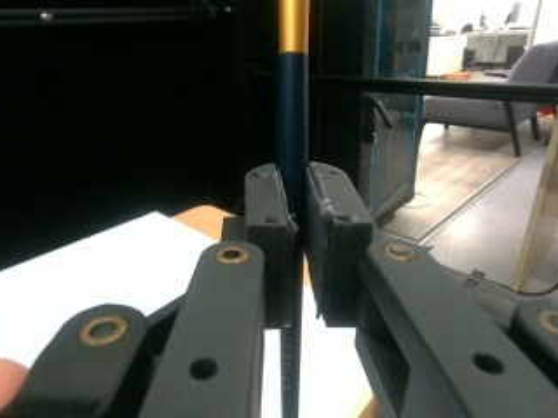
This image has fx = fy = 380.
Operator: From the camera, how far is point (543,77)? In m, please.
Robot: 2.851
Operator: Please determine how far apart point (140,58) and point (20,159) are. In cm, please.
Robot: 47.6
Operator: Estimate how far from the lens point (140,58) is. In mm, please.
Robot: 1193
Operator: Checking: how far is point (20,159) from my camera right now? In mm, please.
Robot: 999
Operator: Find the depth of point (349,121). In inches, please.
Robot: 57.3
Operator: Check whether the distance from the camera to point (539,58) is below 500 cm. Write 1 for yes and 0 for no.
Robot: 1
